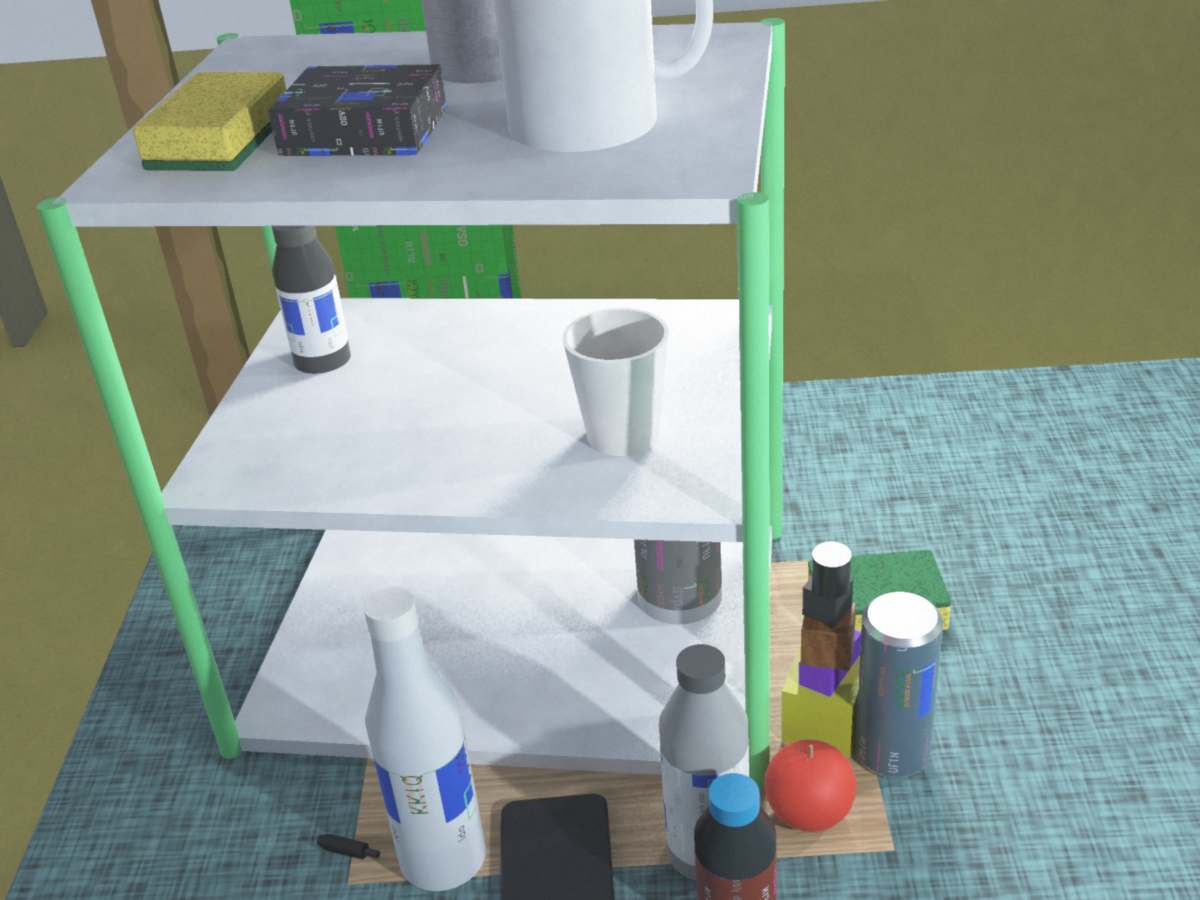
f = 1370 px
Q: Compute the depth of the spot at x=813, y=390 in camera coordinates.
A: 138.8cm
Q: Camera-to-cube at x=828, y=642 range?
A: 94.9cm
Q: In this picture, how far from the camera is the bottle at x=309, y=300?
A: 99.6cm
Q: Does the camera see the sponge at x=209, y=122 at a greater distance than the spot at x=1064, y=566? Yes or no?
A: no
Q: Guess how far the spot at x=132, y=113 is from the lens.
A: 270.8cm
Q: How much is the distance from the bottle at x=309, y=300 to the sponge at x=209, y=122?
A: 21.9cm
